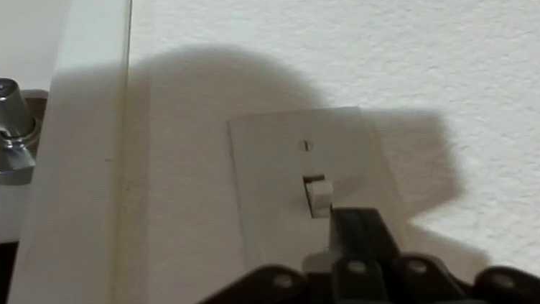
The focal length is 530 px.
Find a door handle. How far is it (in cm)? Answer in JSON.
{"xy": [3, 136], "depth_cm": 43.2}
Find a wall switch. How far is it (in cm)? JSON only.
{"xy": [306, 153], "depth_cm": 25.0}
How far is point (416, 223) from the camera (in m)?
0.234
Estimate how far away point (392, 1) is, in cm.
34.4
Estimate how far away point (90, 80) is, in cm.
27.7
